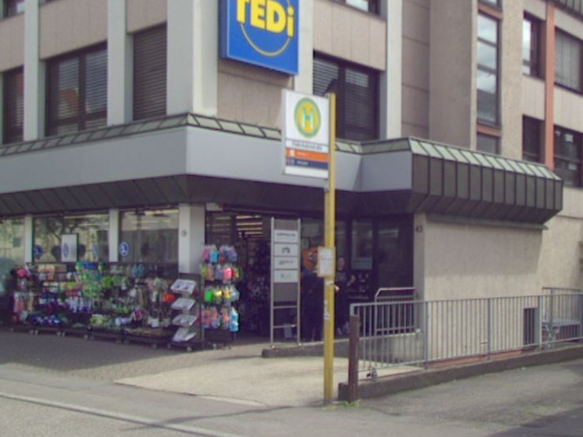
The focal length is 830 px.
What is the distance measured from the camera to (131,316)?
1513cm

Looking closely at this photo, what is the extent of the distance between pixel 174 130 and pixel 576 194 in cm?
1788

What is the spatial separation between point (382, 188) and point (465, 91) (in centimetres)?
586

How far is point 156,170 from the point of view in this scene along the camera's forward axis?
45.7ft

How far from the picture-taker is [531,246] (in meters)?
20.7

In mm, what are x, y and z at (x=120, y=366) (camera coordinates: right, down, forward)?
(-2749, 2310, 13135)

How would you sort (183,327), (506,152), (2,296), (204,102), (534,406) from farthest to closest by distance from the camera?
(506,152), (2,296), (204,102), (183,327), (534,406)

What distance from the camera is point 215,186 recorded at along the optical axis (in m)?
14.1

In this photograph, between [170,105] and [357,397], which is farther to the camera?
[170,105]

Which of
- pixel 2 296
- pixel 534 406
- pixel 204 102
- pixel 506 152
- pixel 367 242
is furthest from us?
pixel 506 152

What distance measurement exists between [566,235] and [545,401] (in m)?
18.3

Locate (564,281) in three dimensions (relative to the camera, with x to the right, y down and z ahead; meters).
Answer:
(8.89, 2.00, 26.78)

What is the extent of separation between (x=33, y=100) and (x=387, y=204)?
8.32 metres

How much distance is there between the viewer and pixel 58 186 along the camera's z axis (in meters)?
16.0

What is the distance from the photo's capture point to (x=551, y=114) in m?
26.2

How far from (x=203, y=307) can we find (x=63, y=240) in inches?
184

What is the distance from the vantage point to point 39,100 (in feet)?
61.4

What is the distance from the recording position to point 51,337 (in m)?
17.1

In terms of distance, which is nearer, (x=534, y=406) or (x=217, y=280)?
(x=534, y=406)

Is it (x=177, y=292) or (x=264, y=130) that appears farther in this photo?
(x=264, y=130)

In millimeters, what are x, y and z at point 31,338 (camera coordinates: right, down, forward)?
(-5443, 2441, 17124)

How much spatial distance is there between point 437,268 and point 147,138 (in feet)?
22.3

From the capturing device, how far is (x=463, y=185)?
17561 mm
